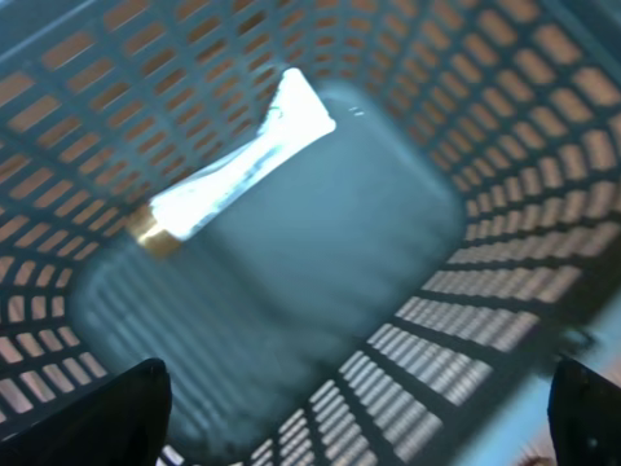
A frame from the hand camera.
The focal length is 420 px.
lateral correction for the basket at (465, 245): right
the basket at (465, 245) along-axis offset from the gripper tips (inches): 11.6
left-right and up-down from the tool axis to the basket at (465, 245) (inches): 4.3 right, then 4.7 down
